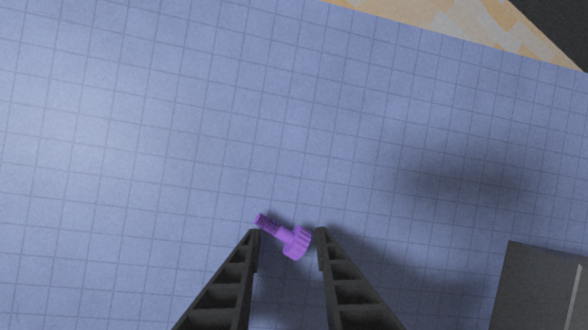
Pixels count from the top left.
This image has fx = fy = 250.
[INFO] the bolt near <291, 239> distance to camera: 11.0 centimetres
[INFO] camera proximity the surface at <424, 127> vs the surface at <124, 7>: the surface at <124, 7>
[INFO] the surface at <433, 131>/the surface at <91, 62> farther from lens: the surface at <433, 131>
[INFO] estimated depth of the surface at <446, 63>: 13.0 centimetres
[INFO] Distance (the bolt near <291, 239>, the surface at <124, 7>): 12.2 centimetres
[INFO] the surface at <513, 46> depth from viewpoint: 13.7 centimetres
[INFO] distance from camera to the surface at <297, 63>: 11.8 centimetres
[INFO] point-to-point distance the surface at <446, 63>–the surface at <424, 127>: 3.6 centimetres
